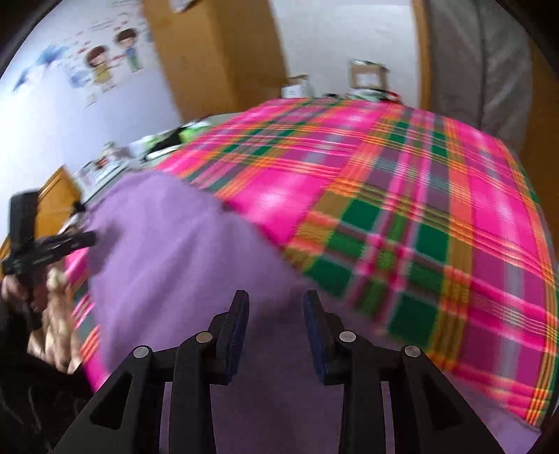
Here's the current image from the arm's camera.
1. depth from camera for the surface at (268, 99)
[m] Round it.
1.21 m.
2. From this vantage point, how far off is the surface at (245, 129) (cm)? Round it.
47 cm.
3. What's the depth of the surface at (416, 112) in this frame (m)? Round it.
0.39 m.
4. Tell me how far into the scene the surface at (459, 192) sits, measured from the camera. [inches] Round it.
8 in.
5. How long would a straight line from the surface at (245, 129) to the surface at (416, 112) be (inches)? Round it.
17 in.
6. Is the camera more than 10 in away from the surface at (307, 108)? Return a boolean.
True
